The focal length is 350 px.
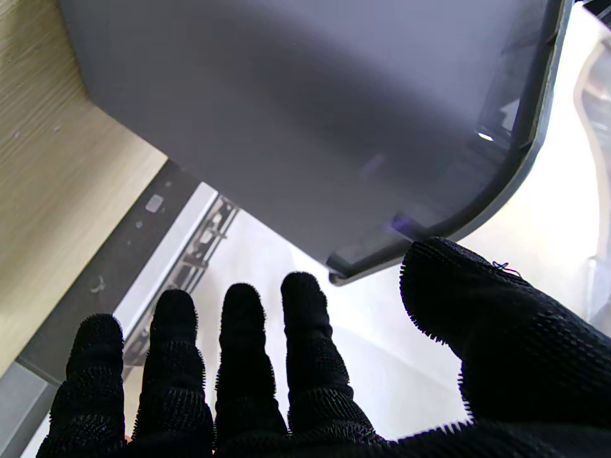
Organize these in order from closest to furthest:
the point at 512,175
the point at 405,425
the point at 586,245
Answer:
the point at 512,175 < the point at 405,425 < the point at 586,245

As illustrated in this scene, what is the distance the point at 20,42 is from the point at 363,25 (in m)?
0.184

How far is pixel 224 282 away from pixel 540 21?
16.66 inches

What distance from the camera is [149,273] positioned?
1.534 feet

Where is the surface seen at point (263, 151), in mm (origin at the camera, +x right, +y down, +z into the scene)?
(-25, -46, 204)

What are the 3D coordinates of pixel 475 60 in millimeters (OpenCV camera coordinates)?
(76, -76, 167)

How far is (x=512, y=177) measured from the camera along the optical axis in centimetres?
15.0

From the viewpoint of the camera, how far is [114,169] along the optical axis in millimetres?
364

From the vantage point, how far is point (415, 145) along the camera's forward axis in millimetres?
154

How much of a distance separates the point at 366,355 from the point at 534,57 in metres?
0.420

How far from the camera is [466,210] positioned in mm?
164

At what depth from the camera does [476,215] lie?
0.161 m

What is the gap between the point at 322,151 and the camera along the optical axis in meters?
0.181

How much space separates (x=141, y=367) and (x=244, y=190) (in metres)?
0.312

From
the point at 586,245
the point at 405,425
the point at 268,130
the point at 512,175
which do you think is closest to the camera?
the point at 512,175

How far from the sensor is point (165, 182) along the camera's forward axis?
0.519 m

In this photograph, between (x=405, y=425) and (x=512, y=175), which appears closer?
(x=512, y=175)

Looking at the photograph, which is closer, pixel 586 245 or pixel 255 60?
pixel 255 60

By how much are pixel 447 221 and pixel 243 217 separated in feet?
1.305

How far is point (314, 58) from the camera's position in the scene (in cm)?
14.3

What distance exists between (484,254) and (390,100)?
20.59 inches

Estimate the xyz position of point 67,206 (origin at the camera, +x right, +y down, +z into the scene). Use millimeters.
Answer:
(-232, -22, 312)

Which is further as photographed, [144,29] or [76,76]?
[76,76]
